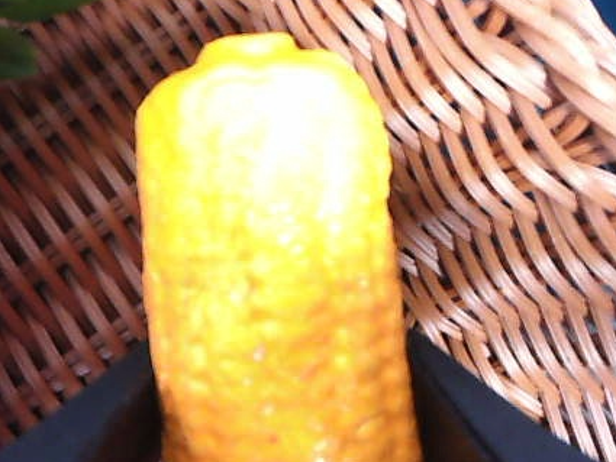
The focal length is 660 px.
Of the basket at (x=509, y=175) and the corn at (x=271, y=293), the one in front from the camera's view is the corn.
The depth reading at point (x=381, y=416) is 95mm.
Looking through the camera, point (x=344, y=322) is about 92mm away.
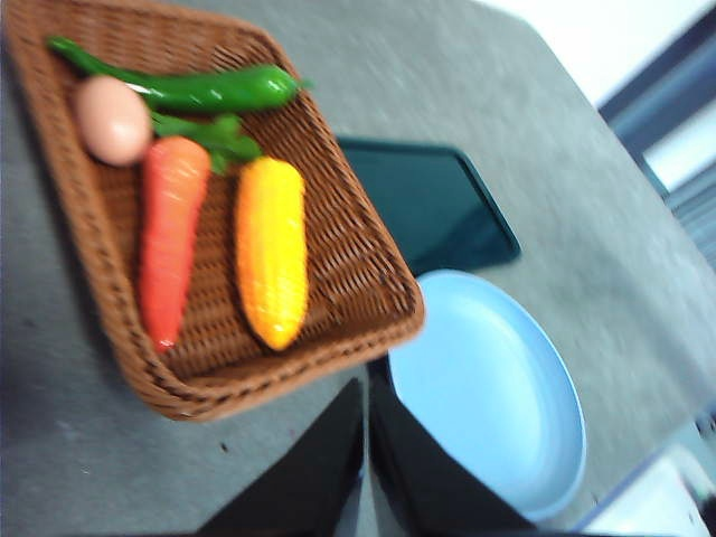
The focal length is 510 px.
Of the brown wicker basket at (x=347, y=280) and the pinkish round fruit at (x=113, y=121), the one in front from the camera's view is the pinkish round fruit.
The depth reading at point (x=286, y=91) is 396mm.
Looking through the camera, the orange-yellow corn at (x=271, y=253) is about 316mm away.
